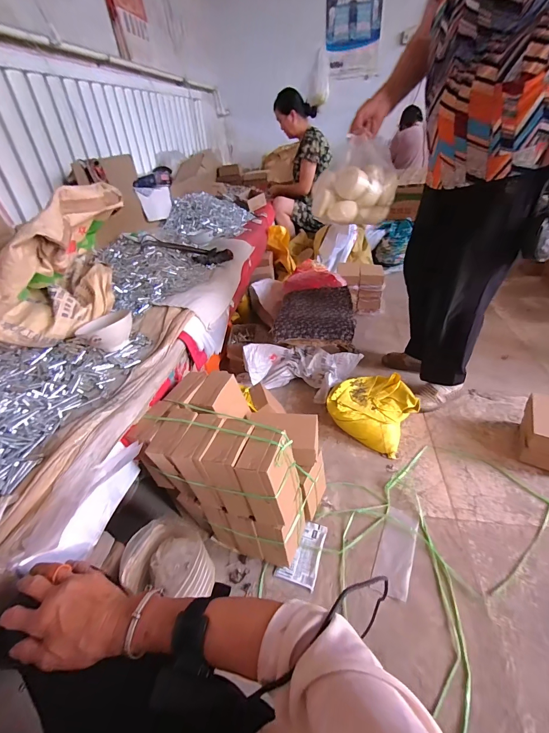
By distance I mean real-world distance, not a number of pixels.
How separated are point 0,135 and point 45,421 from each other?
1.119m

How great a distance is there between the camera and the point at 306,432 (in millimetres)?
821

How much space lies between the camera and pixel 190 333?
0.978 m

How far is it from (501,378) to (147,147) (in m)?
2.330

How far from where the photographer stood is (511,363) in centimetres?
138.8

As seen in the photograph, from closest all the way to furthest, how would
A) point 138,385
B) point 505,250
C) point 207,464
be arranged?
point 207,464 → point 138,385 → point 505,250

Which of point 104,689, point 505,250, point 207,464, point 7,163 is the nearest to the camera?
point 104,689

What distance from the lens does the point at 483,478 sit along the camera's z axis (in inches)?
37.25

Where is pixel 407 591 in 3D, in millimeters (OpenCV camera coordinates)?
(308, 521, 745)

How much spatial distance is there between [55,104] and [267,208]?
123.5cm

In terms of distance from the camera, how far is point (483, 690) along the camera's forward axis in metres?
0.609

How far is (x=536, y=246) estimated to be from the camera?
817 millimetres

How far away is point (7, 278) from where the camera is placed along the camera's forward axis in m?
0.748

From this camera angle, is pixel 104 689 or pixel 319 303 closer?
pixel 104 689

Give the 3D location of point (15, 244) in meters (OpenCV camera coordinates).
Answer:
(-0.582, -0.273, 0.721)

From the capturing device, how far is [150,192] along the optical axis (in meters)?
1.804

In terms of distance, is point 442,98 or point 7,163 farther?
point 7,163

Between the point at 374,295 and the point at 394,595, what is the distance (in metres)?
1.395

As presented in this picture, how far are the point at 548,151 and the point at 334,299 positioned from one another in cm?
77.8

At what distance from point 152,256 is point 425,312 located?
1.065 meters

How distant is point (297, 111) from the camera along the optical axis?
2156mm

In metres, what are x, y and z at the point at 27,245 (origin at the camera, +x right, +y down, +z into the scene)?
(-0.578, -0.281, 0.750)

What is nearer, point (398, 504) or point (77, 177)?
point (398, 504)
